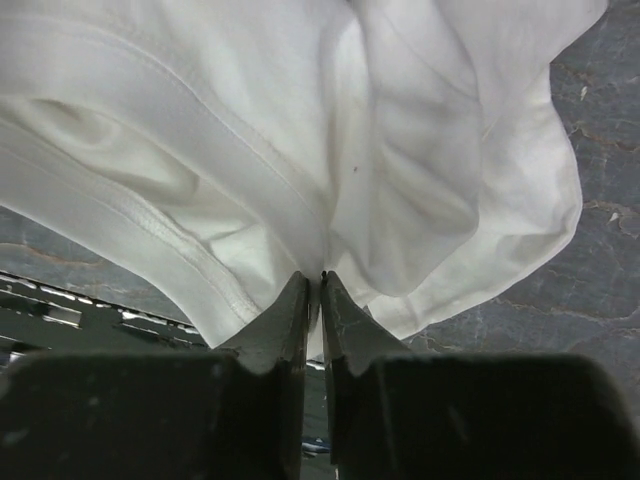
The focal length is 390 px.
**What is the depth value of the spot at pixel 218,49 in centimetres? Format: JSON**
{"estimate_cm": 12.2}

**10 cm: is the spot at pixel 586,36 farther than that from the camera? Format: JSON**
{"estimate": true}

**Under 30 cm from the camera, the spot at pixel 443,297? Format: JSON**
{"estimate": true}

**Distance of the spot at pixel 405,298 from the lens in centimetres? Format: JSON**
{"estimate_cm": 23.6}

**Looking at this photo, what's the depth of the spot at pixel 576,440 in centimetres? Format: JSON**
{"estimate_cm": 3.0}

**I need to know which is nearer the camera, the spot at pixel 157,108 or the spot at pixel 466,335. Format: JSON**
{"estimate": "spot at pixel 157,108"}

